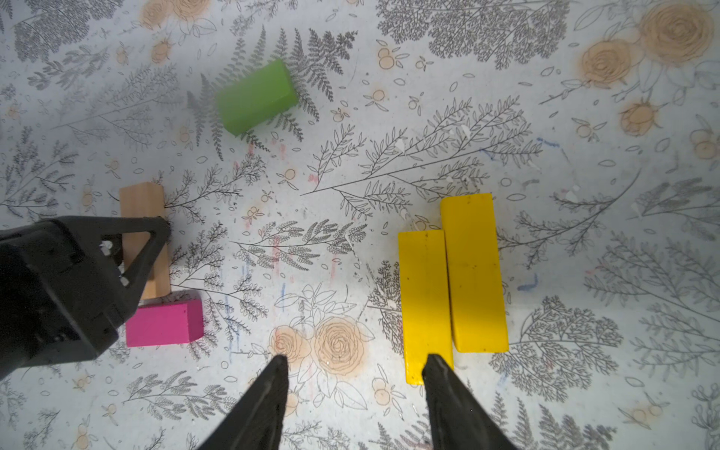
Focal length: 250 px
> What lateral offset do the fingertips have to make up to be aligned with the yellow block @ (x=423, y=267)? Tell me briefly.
For the yellow block @ (x=423, y=267): 4.2 centimeters right.
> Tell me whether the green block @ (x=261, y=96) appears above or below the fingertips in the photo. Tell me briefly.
In the photo, the green block @ (x=261, y=96) is above the fingertips.
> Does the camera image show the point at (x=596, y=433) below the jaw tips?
Yes.
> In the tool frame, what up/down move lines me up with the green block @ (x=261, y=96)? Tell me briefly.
Move 8.4 centimeters up.
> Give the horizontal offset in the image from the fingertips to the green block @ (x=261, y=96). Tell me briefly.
Probably 7.5 centimeters left.
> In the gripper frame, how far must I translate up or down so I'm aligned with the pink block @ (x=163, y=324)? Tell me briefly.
Move the gripper 6.5 centimeters down.
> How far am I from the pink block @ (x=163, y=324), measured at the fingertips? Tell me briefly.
Distance is 18.3 centimeters.
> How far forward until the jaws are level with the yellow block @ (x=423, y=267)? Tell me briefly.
7.2 centimeters forward.
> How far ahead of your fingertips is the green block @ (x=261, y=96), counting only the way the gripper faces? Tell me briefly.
15.2 centimeters or so.
